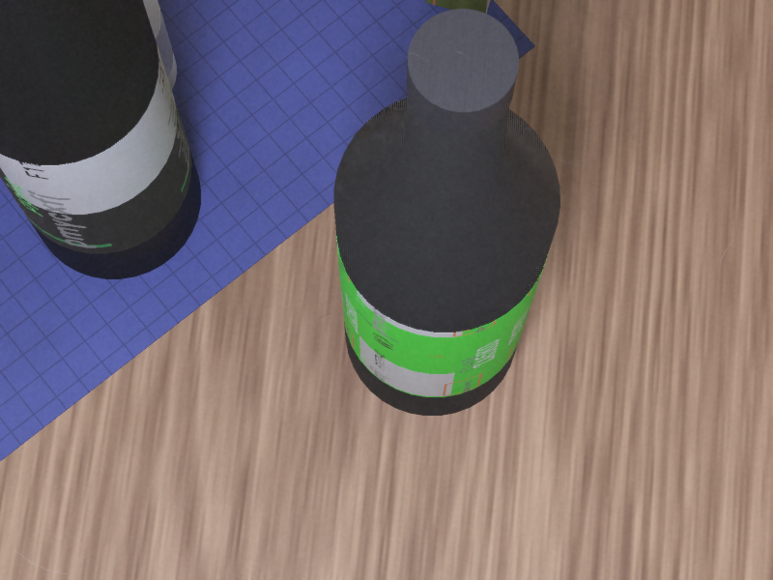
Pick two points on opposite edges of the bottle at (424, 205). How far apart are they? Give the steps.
Real span ≈ 7.4 cm
Edge pixels: (336, 176), (549, 247)
Span in pixels = √((549 - 336)² + (247 - 176)²) = 225 px
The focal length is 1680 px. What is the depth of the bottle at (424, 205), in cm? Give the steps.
Depth = focal length × real span / span in pixels = 1680 × 7.4 / 225 = 55.3 cm
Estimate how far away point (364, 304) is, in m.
0.597
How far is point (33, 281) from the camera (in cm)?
74.7
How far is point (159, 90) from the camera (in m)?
0.620
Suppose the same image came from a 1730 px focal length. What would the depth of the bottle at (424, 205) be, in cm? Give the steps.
Depth = focal length × real span / span in pixels = 1730 × 7.4 / 225 = 56.9 cm
